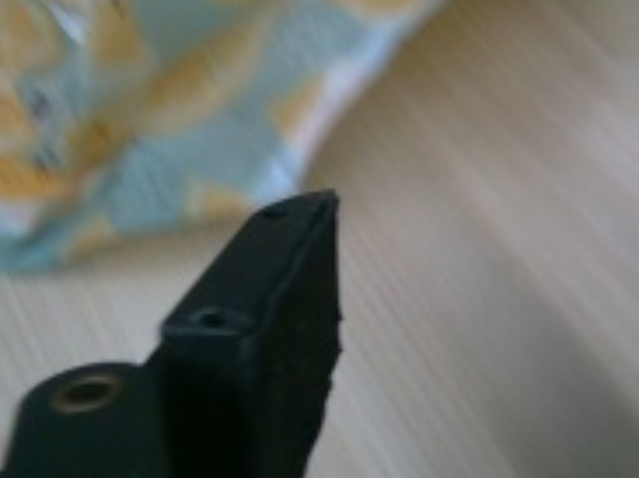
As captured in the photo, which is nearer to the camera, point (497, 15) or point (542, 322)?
point (542, 322)

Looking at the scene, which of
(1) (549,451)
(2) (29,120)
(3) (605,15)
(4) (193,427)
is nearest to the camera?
(4) (193,427)

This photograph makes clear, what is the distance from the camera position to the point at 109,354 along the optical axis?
0.579ft

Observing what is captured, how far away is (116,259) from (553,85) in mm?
107

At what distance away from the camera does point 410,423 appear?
14.8 cm

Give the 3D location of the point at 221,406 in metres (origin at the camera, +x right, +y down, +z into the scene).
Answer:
(-0.008, 0.015, 0.073)

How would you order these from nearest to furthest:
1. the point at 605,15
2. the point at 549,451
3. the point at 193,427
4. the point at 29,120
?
the point at 193,427 → the point at 549,451 → the point at 605,15 → the point at 29,120

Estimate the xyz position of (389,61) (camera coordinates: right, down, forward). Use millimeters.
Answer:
(17, -43, 183)

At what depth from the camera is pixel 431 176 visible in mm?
167

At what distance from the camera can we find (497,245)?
0.156m

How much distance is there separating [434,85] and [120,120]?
7.4 centimetres

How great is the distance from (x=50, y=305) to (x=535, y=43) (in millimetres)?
126

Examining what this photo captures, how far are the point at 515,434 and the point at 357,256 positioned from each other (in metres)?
0.050

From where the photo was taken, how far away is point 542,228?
0.503ft

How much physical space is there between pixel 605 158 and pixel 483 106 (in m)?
0.031

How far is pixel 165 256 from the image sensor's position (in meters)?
0.182

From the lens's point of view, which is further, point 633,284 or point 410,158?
point 410,158

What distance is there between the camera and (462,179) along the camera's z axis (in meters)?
0.164

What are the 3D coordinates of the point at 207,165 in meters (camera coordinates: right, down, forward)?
(-0.024, -0.017, 0.180)

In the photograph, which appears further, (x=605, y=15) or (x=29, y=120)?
(x=29, y=120)

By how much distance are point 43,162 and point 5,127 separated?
0.057 feet

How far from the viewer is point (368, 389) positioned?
0.154 metres

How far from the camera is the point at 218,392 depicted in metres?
0.072
